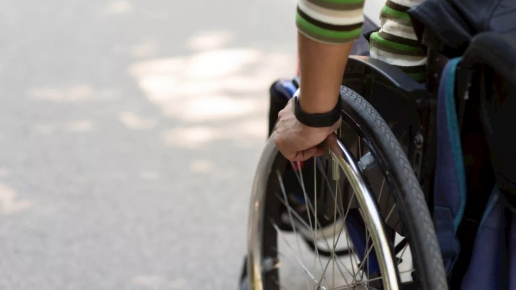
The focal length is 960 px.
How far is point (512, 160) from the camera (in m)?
1.225
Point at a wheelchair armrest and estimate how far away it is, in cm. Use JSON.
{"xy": [383, 72], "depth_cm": 136.7}
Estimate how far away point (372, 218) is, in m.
1.308
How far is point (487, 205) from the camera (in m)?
1.294
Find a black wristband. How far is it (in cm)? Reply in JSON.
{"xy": [317, 117], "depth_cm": 132.3}
